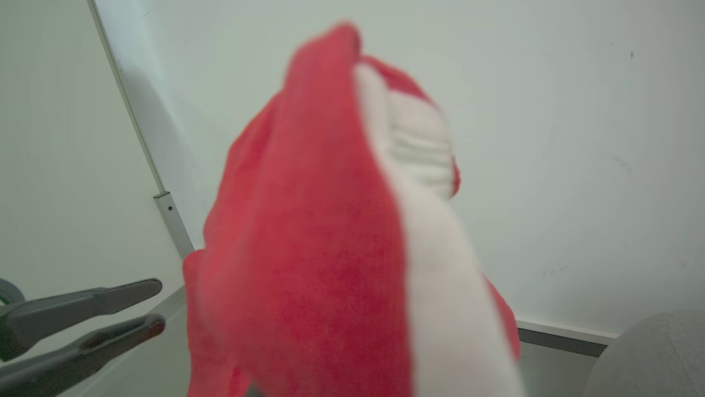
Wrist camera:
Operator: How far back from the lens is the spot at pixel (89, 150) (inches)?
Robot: around 22.4 inches
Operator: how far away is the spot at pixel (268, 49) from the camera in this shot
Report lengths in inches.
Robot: around 21.4 inches
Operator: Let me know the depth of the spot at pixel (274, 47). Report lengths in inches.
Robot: around 21.1 inches
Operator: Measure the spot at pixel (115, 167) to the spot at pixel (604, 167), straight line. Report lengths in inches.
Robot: around 35.4 inches
